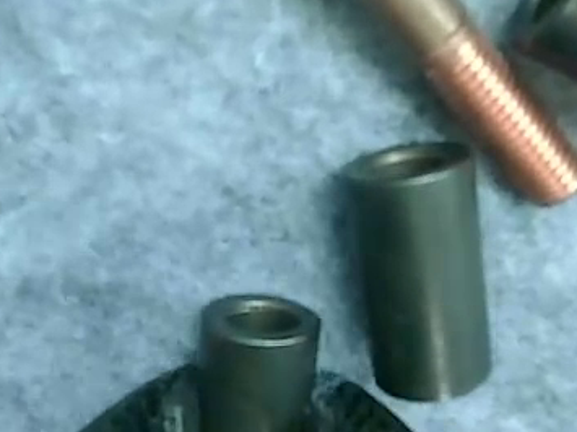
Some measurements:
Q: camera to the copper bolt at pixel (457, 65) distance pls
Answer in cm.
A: 9.4
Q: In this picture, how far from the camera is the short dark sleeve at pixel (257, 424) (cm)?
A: 10.8
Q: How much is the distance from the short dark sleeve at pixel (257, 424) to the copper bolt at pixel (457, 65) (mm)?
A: 58
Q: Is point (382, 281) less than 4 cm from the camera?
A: no
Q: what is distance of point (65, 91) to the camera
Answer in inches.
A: 4.1
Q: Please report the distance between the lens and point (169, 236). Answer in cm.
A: 11.1
